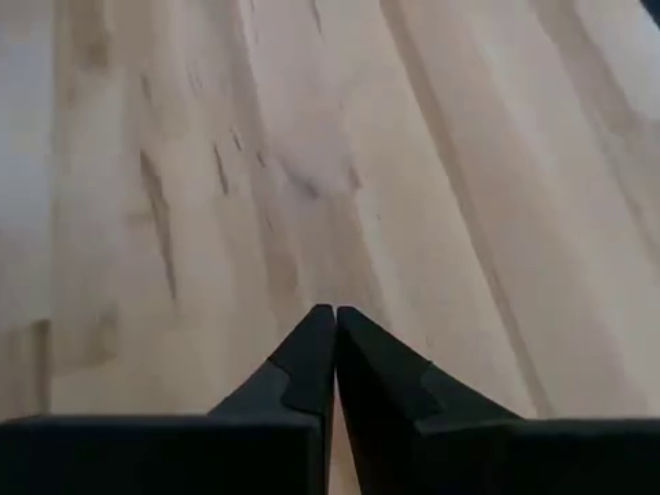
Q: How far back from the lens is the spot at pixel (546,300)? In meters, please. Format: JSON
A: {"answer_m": 0.218}
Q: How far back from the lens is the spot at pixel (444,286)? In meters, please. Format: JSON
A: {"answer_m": 0.224}
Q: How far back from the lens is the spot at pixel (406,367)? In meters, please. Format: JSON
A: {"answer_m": 0.074}
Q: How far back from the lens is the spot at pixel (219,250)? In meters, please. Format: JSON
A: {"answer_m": 0.240}
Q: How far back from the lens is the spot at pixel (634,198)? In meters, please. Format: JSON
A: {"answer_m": 0.233}
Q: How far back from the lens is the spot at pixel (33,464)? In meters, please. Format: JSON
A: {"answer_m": 0.033}
